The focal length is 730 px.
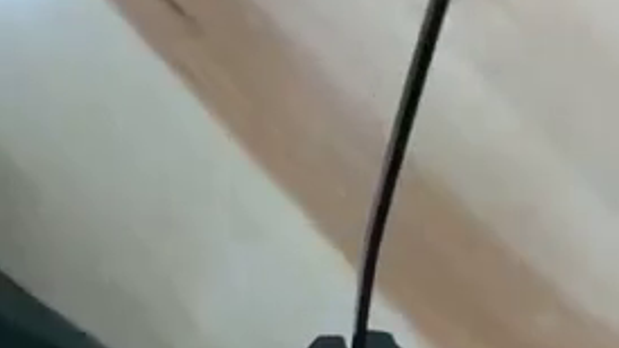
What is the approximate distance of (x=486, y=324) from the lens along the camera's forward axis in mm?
149

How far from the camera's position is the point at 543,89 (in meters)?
0.147

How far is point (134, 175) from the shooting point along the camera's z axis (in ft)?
0.548

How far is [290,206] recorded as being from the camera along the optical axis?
0.158 metres

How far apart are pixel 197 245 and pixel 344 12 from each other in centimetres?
5.9

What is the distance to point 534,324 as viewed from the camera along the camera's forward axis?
146mm

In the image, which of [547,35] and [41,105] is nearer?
[547,35]

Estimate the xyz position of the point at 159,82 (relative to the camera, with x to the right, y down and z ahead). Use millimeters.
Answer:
(-33, -20, 165)

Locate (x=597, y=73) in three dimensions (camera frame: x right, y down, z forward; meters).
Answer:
(0.056, -0.019, 0.144)

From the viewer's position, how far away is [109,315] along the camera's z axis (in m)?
0.168

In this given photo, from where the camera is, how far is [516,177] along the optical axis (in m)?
0.148

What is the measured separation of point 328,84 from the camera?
15.7cm

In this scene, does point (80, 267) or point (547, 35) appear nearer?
point (547, 35)

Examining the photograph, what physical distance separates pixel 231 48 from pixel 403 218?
5.2 cm

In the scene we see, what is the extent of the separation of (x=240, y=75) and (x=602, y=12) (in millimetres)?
73

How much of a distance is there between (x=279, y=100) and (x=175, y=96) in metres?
0.024

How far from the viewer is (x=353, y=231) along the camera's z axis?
15.5 cm

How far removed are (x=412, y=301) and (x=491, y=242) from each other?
0.020 metres

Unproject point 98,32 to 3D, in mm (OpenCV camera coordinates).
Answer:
(-48, -31, 169)

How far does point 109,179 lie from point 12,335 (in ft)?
0.158

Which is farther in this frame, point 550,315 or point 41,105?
point 41,105
